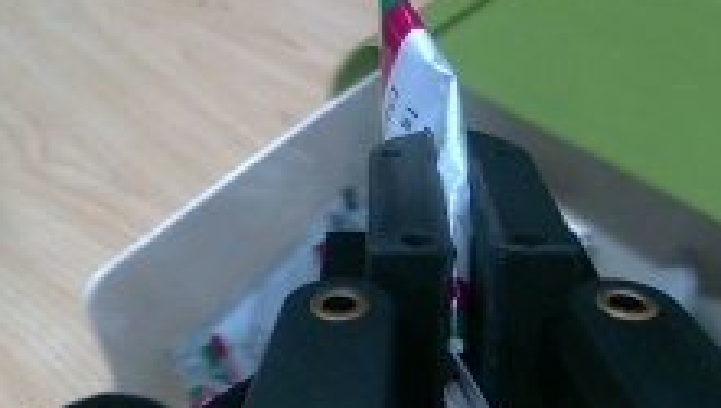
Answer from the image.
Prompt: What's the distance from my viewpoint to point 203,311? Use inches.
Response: 8.6 inches

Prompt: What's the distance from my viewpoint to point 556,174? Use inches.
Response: 8.8 inches

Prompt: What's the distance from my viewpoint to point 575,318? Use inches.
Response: 2.8 inches

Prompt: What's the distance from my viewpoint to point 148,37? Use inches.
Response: 17.8 inches

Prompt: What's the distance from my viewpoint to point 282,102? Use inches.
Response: 15.9 inches

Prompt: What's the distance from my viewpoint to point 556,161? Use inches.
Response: 8.6 inches

